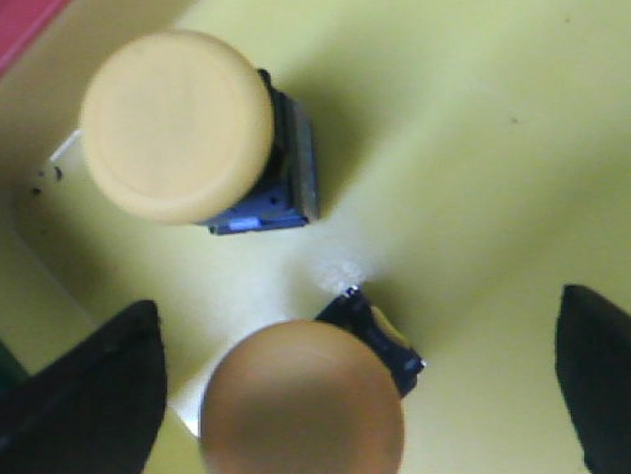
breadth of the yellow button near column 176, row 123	37 millimetres.
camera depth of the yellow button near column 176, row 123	114 millimetres.
